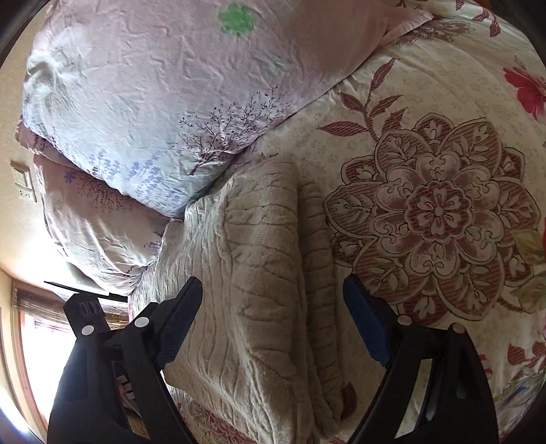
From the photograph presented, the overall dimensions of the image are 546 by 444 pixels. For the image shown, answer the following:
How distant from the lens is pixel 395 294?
9.9 centimetres

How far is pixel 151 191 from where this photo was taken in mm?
243

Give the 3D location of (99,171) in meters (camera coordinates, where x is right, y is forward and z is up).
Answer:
(-0.230, 0.204, 0.067)

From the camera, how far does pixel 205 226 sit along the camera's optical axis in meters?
0.185

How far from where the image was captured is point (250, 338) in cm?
8.7

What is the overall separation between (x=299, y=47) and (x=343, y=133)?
0.247 feet

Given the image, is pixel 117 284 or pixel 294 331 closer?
pixel 294 331

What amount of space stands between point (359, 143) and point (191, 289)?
0.145m

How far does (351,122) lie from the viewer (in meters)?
0.145

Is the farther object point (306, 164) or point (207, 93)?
point (306, 164)

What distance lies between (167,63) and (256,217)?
125 millimetres

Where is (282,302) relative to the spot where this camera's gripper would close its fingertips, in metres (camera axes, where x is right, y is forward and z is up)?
(0.003, -0.032, -0.003)

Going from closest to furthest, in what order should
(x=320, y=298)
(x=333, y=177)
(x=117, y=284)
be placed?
(x=320, y=298) → (x=333, y=177) → (x=117, y=284)

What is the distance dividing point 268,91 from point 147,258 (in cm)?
36.4

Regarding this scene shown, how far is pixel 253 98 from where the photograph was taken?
148 mm

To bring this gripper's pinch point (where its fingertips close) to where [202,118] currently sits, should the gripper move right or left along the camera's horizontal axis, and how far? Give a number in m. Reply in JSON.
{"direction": "left", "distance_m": 0.060}

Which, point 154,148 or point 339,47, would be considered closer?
point 339,47

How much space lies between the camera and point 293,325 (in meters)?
0.095

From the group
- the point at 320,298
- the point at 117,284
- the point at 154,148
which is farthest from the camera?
the point at 117,284

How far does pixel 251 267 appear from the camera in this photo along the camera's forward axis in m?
0.111

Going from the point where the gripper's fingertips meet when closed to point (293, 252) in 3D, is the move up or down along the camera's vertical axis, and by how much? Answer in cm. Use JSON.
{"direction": "up", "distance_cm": 2.0}

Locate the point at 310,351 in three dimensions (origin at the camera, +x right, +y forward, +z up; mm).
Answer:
(21, 99, -72)

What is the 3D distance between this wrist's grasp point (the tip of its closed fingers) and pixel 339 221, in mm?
57

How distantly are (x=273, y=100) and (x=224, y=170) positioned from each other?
0.421 ft

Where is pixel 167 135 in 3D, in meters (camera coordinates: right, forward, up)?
(-0.094, 0.160, 0.078)

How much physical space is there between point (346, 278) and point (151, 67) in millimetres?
185

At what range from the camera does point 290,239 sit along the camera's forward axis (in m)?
0.117
